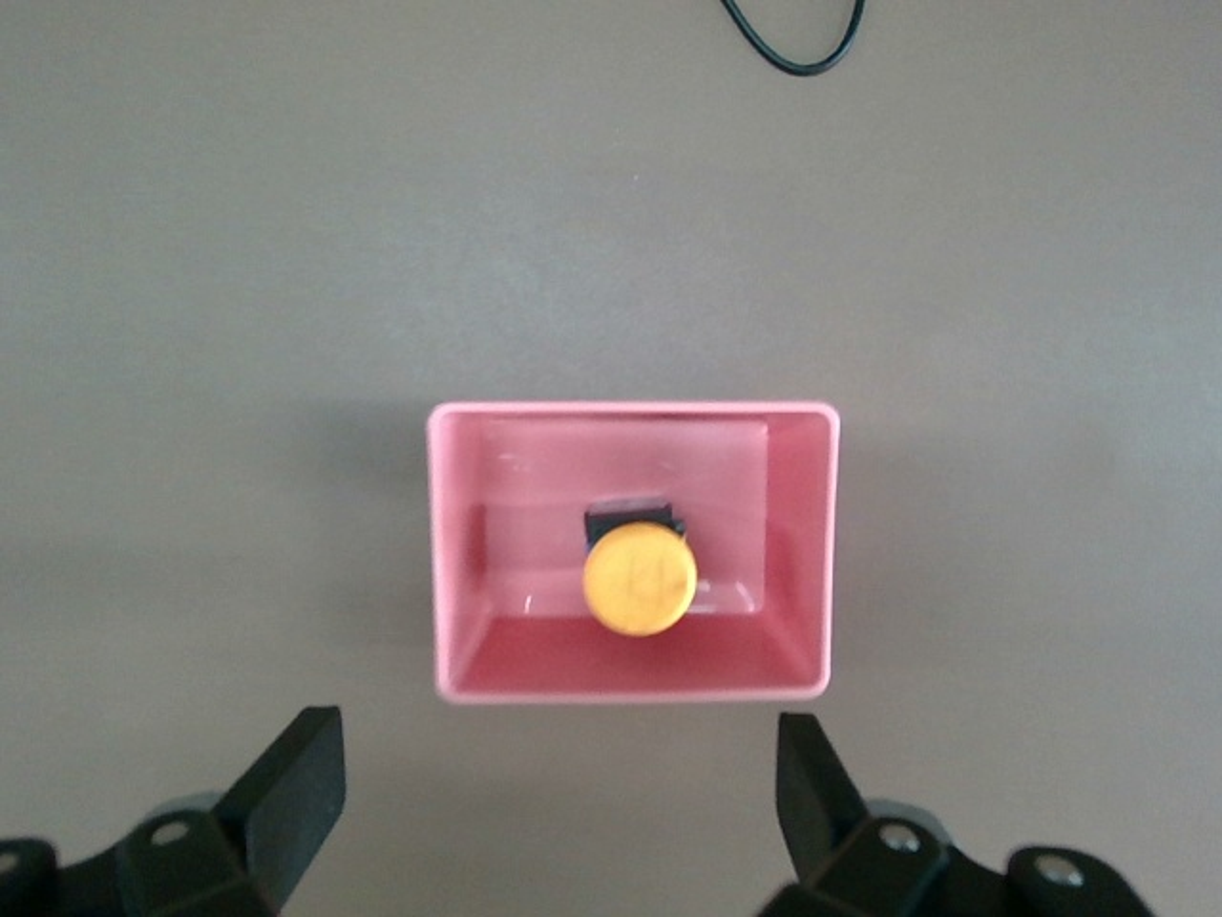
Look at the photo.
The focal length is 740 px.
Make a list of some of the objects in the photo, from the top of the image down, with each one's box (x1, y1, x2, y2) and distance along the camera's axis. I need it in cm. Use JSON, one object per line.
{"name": "pink plastic bin", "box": [428, 403, 838, 703], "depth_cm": 33.6}
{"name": "black plastic part", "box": [584, 501, 685, 548], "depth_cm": 30.8}
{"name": "yellow round cap", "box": [582, 522, 697, 636], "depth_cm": 25.7}

